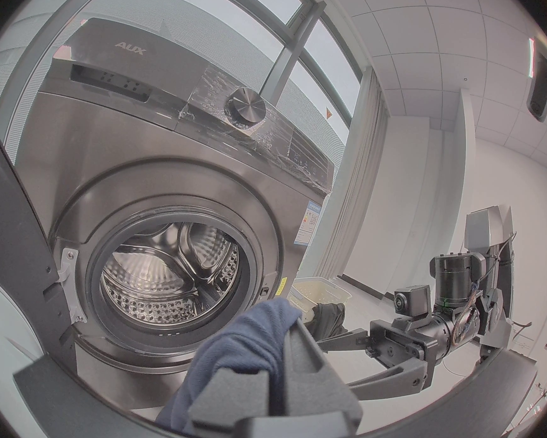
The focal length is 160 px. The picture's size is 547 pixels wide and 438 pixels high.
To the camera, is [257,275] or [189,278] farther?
[189,278]

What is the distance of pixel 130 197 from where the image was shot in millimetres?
168

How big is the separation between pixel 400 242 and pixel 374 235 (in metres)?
0.379

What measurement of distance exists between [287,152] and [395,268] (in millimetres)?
2401

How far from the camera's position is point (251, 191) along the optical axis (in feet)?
0.915

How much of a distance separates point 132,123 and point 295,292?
769 mm

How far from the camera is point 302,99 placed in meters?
1.162

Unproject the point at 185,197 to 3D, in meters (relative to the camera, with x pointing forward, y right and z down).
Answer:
(0.217, -0.127, -0.032)

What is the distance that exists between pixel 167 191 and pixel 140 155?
0.060 meters

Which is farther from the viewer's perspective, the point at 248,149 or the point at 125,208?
the point at 248,149

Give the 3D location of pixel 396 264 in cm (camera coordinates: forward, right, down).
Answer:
(186.8, 167.9, 61.4)

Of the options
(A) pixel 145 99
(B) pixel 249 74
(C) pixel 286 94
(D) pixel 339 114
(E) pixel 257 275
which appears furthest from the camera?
(D) pixel 339 114

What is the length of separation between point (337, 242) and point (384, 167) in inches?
56.64

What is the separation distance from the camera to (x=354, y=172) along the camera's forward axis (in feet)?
5.274

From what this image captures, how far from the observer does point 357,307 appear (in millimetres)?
1495

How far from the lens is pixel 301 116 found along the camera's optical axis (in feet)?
3.976

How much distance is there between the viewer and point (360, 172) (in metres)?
1.730

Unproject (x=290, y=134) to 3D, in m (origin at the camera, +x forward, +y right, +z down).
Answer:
(0.295, 0.033, -0.162)

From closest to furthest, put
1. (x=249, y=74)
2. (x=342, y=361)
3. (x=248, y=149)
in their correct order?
(x=248, y=149) → (x=342, y=361) → (x=249, y=74)

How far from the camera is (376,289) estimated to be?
1956mm

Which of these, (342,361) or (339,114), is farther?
(339,114)

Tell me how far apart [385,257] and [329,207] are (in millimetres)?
1230

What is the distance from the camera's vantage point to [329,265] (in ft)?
5.996
